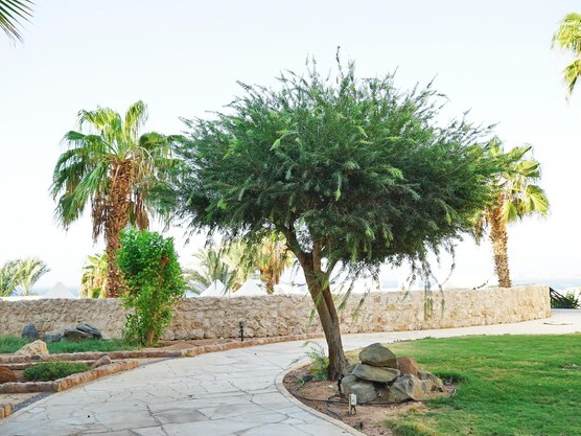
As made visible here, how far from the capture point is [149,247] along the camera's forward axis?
15.1 meters

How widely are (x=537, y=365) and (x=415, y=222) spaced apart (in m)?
3.92

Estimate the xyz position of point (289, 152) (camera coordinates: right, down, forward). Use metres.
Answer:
(-0.01, -0.93, 8.23)

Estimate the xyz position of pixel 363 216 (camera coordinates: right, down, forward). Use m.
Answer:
(1.00, -0.02, 8.08)

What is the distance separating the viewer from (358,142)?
7.89m

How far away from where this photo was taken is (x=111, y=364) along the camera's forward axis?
11.7 m

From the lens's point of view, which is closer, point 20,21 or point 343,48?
point 20,21

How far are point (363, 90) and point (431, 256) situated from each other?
2.86 m

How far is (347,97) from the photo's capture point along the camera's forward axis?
8.54m

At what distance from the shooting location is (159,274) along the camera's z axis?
1529 cm

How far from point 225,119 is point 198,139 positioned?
582 millimetres

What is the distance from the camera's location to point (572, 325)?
19.4 meters

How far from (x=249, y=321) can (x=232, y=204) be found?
9.91m

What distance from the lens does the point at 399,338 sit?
17.3m

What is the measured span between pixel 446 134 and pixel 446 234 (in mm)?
1600

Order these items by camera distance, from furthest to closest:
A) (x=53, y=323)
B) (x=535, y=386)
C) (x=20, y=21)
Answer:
1. (x=53, y=323)
2. (x=535, y=386)
3. (x=20, y=21)

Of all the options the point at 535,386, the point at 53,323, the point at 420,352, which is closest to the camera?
the point at 535,386

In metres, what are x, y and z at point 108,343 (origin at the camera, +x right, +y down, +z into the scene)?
(-4.74, 3.26, 15.27)

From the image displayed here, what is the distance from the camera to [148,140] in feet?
62.2

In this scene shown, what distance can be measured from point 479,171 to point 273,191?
3.05 meters

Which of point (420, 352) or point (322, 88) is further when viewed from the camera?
point (420, 352)

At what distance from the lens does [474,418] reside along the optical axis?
672 centimetres
